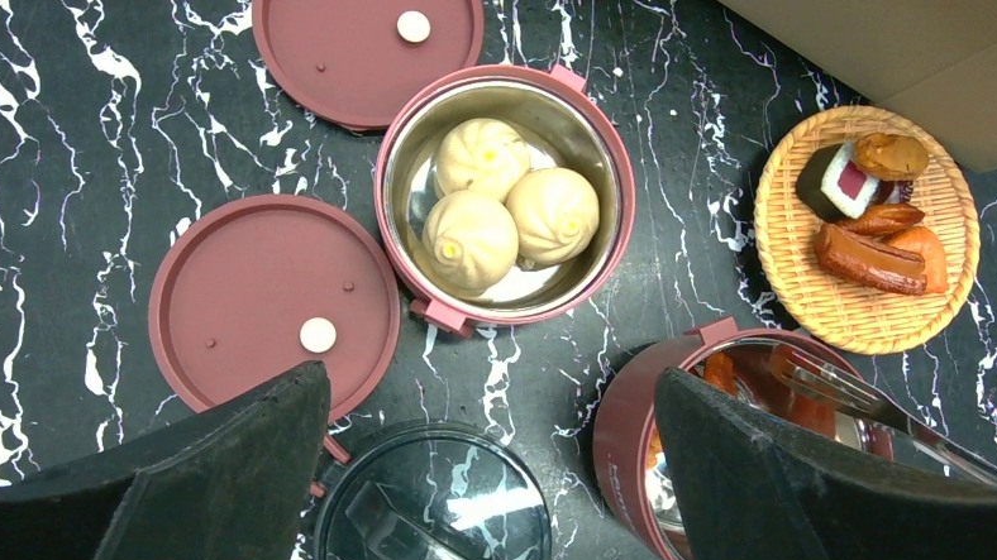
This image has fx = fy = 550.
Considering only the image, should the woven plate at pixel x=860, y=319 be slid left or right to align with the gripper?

Left.

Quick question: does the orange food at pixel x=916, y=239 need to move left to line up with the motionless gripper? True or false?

True.

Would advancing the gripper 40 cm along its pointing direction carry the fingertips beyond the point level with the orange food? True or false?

True.

